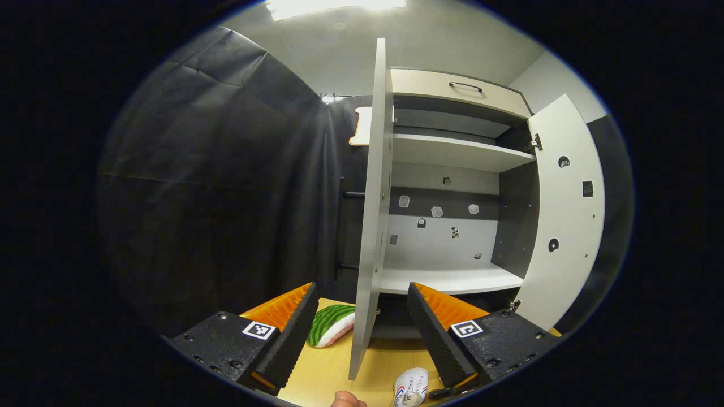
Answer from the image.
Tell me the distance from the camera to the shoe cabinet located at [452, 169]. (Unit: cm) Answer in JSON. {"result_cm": 64.9}
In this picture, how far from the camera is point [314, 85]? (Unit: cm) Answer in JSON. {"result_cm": 94.3}
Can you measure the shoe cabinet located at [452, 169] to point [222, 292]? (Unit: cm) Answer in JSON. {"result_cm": 97.6}
